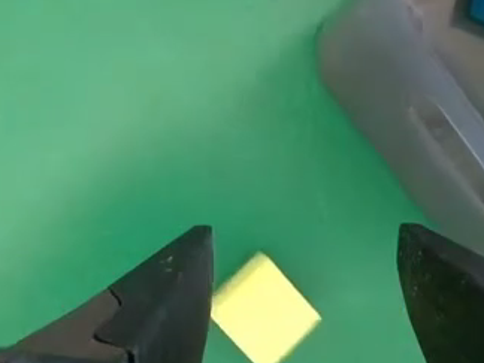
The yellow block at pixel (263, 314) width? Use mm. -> 35 millimetres
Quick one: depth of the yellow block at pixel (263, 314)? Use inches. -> 7.0 inches
